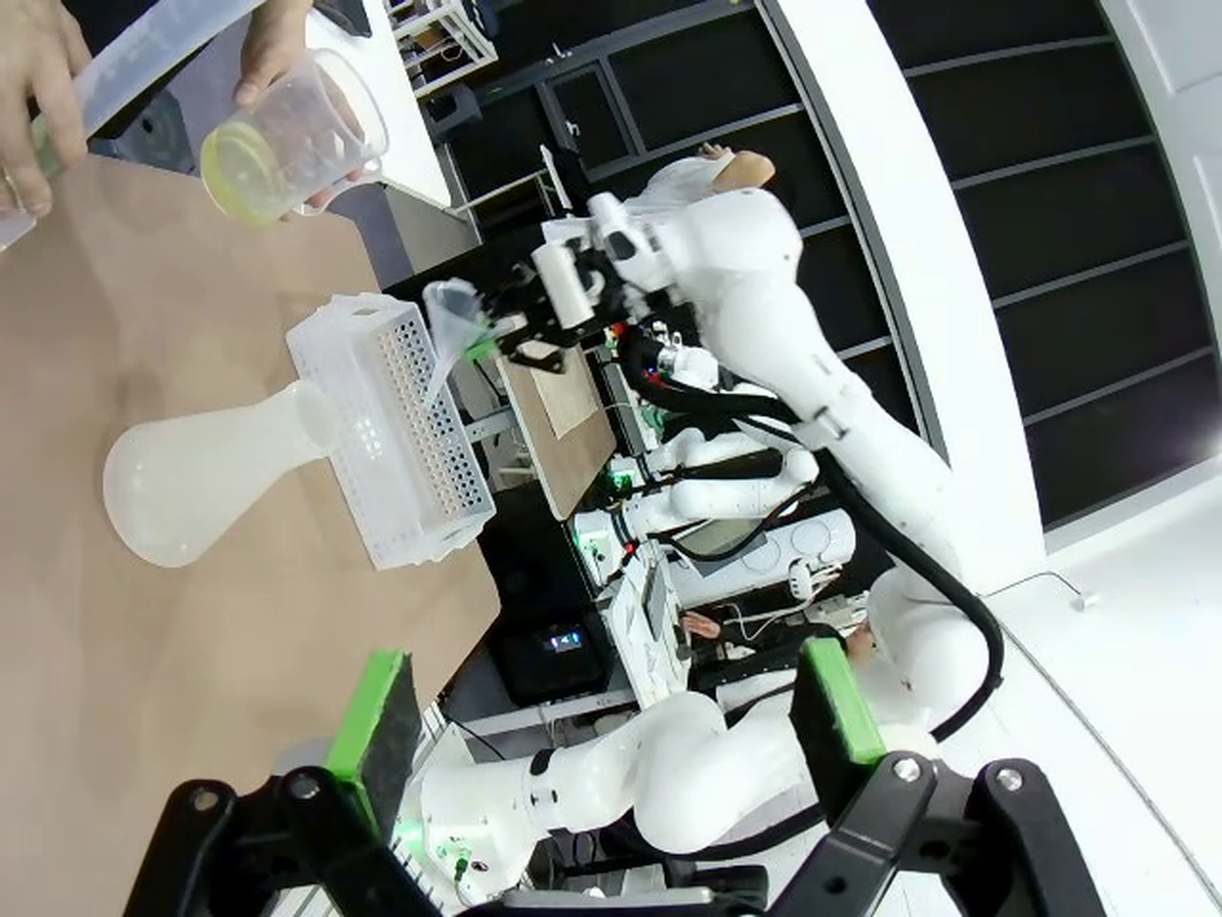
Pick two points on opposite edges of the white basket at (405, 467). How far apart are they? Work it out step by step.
Real size ~ 29.2 cm
Edge pixels: (340, 296), (441, 557)
Size in the image = sqrt((441 - 340)**2 + (557 - 296)**2) = 280 px
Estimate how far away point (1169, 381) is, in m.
3.77
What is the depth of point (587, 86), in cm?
428.9
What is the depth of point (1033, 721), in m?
2.81
